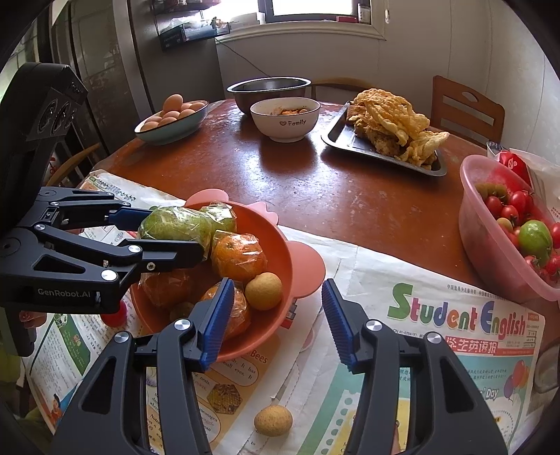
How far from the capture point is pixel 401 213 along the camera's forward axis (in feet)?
0.70

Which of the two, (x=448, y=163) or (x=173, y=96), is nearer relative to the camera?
(x=448, y=163)

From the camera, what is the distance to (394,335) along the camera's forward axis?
0.07 metres

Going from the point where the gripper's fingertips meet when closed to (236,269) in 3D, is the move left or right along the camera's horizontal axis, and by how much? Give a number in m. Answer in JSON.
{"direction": "left", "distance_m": 0.030}

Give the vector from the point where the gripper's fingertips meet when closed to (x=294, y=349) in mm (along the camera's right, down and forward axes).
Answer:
(11, 47, 6)

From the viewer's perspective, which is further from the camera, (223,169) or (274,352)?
(223,169)

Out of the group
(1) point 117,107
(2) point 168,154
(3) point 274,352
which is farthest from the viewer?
(1) point 117,107

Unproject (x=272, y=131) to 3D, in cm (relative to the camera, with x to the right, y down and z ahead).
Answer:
(-0.8, -15.3, 30.4)

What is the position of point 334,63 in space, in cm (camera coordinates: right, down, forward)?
(28.8, -84.7, 81.5)

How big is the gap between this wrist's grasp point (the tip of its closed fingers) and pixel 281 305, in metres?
0.01

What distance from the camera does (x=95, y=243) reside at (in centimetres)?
7.8

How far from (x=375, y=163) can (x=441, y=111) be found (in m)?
0.77

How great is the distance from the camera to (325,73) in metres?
0.87

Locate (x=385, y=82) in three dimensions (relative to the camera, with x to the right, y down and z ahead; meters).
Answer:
(0.547, -0.749, 0.792)

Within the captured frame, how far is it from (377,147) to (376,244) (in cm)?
18.3

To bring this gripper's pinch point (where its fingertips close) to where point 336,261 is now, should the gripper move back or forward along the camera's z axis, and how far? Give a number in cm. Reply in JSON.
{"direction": "forward", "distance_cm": 4.9}

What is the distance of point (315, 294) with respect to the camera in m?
0.16

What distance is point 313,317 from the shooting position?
14.9cm

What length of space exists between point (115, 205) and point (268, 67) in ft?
3.86

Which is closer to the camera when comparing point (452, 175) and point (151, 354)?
point (151, 354)

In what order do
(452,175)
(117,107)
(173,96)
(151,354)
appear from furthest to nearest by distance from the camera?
(117,107)
(173,96)
(452,175)
(151,354)

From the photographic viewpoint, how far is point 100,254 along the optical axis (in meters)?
0.08

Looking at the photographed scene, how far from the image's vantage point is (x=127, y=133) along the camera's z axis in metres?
0.73

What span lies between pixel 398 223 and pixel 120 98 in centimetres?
101.9

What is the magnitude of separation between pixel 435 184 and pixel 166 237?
0.33 meters

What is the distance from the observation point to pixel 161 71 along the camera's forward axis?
2.040ft

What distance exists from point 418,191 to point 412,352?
0.796ft
